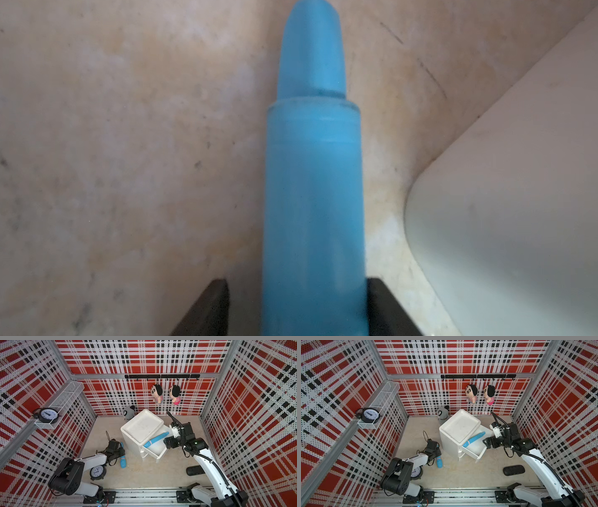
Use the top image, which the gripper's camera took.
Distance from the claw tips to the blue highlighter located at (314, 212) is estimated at 0.034 meters.
